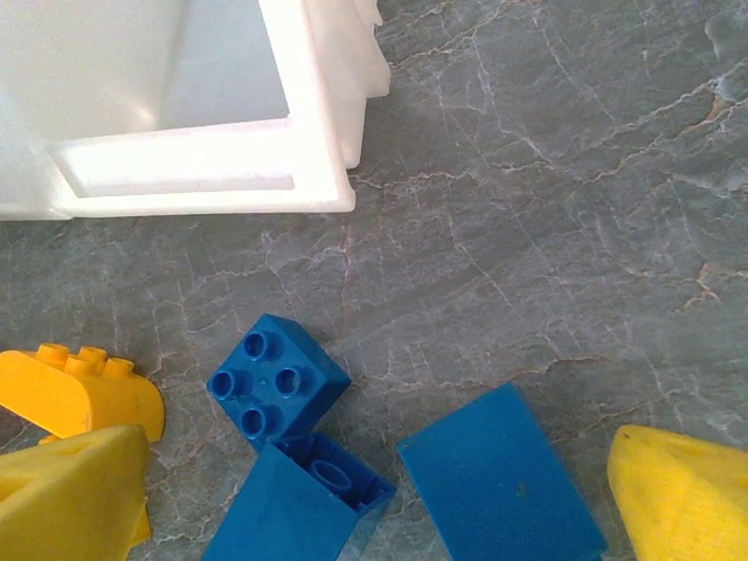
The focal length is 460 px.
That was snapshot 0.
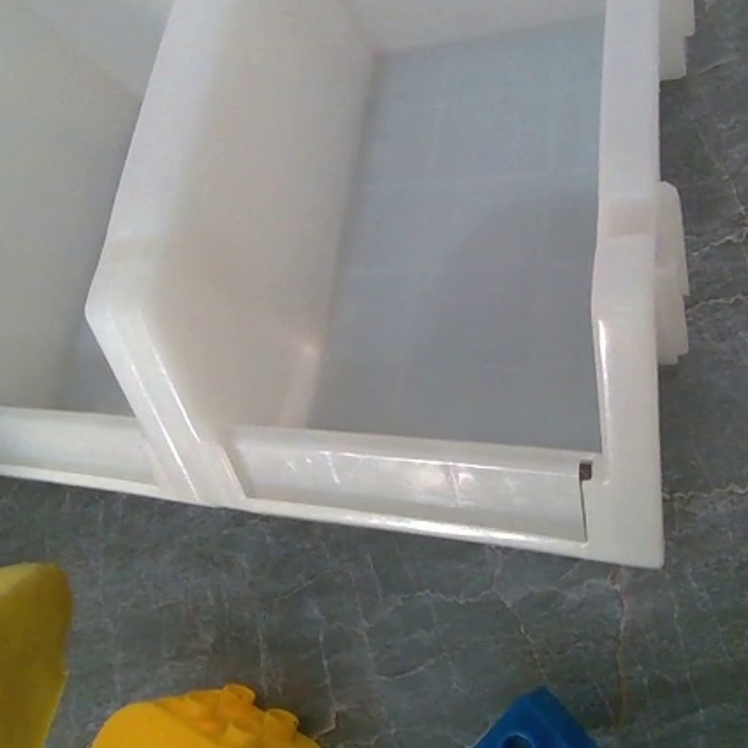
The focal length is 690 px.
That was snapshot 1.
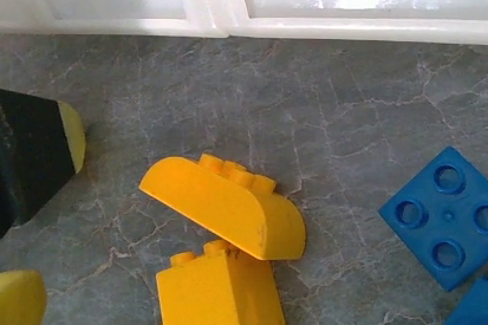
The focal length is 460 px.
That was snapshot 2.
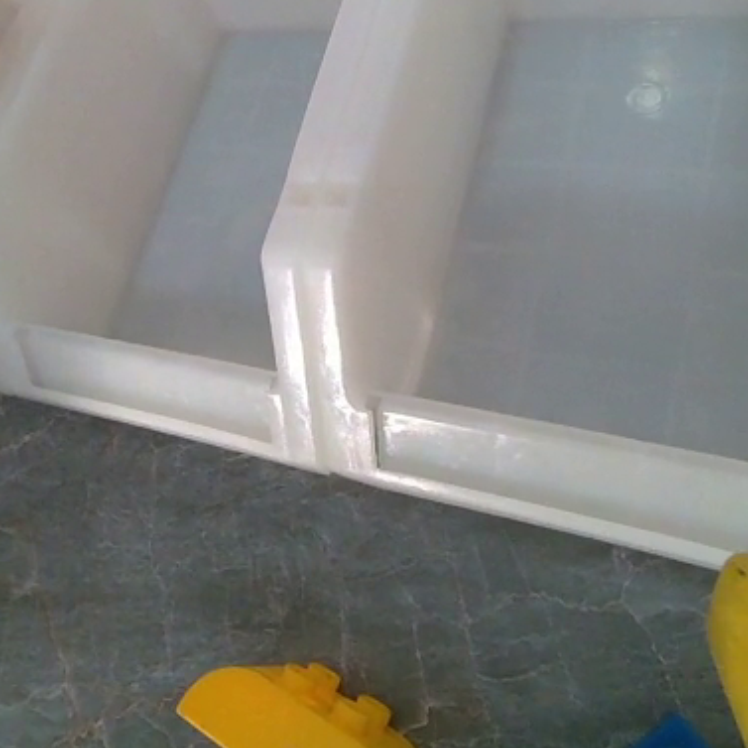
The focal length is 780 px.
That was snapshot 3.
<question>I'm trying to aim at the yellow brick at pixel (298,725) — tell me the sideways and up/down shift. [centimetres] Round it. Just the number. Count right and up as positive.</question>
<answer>[-1, -10]</answer>
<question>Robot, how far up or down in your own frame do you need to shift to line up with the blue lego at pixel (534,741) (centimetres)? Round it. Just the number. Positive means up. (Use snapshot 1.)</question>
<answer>-7</answer>
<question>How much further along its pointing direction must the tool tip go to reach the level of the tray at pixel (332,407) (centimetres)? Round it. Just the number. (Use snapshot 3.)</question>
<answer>9</answer>
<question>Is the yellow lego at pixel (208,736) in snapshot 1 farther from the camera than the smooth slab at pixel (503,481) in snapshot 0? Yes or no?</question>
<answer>yes</answer>
